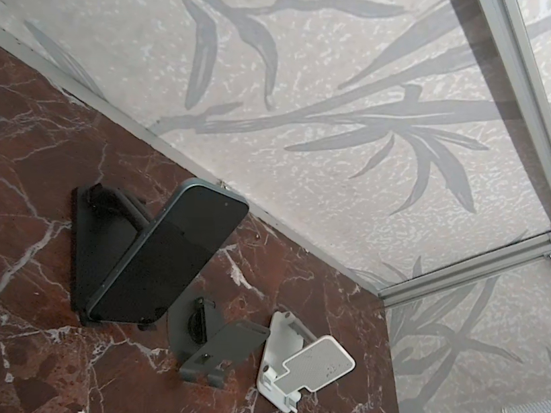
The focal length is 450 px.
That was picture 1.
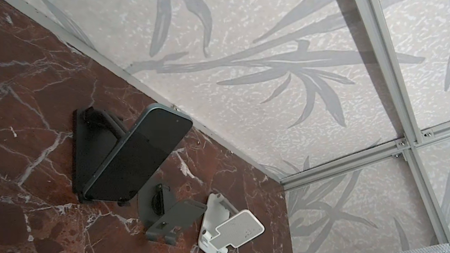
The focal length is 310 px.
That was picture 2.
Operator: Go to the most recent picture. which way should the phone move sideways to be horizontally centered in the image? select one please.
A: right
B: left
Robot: A
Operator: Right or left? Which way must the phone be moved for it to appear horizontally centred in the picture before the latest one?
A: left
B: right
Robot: B
